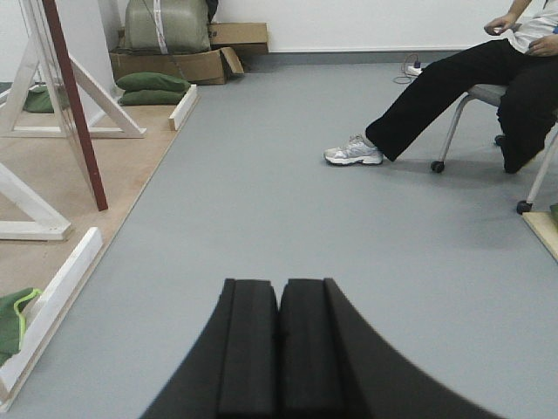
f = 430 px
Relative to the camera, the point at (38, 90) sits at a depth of 2.956 m.
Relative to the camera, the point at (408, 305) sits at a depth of 1.341 m.
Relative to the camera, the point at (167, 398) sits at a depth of 0.083 m.
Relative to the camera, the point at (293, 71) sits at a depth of 3.621 m.
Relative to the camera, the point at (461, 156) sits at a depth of 2.210 m.
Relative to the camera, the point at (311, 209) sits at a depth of 1.816 m.
